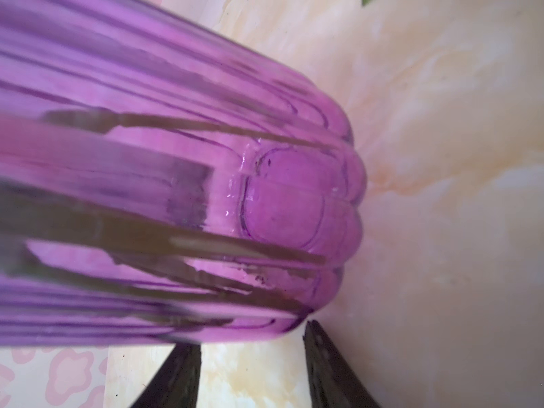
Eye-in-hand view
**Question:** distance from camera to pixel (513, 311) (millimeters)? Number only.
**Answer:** 61

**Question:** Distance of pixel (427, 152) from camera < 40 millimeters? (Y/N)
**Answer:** N

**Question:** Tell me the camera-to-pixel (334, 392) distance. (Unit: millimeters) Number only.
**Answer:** 64

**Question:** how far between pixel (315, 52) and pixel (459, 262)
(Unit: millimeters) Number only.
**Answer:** 109

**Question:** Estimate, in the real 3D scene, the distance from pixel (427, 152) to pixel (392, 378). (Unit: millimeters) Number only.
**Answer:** 70

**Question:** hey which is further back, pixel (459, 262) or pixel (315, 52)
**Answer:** pixel (315, 52)

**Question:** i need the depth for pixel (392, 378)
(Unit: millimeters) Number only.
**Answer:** 77

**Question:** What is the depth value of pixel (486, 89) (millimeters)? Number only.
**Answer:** 72

